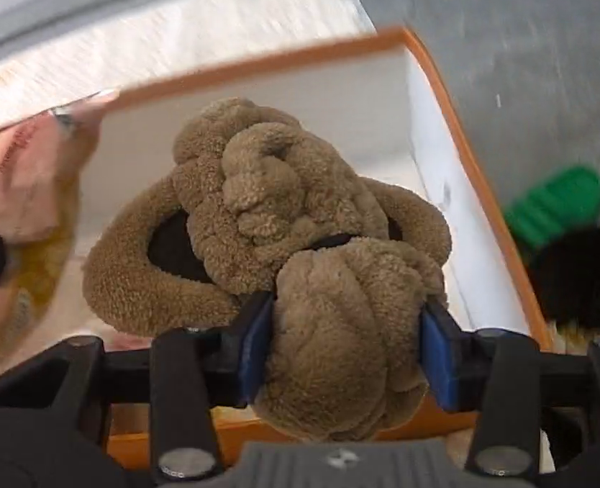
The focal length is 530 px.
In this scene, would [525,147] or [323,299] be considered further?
[525,147]

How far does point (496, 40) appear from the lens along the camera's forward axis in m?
1.053

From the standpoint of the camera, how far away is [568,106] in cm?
91.6

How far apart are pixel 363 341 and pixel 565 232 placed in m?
0.473

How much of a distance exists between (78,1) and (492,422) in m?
1.778

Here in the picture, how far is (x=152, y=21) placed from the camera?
1.781 ft

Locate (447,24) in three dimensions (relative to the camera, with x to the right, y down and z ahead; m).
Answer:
(0.328, -0.490, 1.109)

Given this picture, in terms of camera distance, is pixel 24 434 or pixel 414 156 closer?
pixel 24 434

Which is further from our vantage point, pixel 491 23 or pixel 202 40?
pixel 491 23

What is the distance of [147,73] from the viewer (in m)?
0.488

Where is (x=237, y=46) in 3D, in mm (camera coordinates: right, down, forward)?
(-62, -184, 482)

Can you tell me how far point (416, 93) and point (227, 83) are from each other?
0.113m

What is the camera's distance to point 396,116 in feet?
1.119

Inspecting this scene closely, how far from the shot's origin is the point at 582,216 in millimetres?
767

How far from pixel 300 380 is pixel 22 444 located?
0.221 feet

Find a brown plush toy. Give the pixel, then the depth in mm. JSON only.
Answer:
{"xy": [284, 212], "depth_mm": 148}

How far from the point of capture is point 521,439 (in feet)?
0.205

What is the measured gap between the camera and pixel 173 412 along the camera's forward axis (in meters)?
0.071
